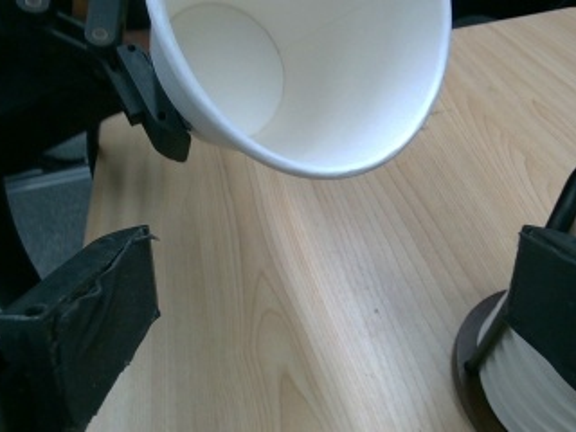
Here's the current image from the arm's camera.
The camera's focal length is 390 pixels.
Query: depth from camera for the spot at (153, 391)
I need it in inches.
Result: 8.8 inches
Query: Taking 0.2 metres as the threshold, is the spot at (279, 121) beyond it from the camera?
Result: No
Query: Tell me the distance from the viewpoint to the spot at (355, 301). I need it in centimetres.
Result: 24.9 centimetres
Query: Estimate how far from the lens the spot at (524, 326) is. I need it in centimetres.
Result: 7.9 centimetres
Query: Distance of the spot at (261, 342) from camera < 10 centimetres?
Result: No
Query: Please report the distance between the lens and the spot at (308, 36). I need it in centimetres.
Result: 15.6 centimetres
